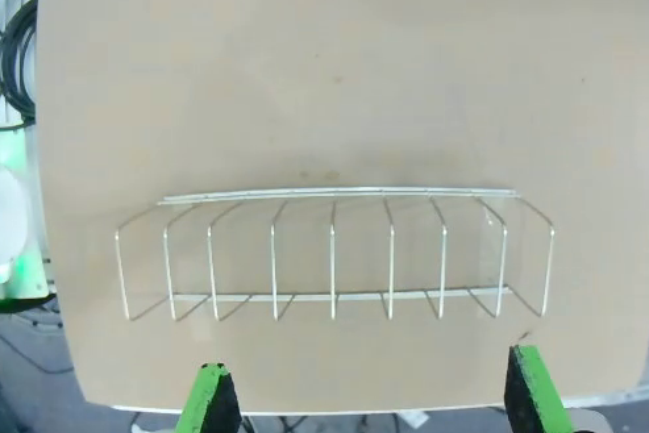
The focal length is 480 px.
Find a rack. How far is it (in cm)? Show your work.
Location: (489, 295)
Endpoints: (334, 187), (335, 319)
Span in pixels = √((335 − 334)² + (319 − 187)²) = 132 px
True span ≈ 11.3 cm
Distance from the camera = focal length × true span ÷ span in pixels = 480 × 11.3 ÷ 132 = 41.1 cm
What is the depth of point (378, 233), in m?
0.40
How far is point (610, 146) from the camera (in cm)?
38.8
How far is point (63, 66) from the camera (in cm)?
34.4
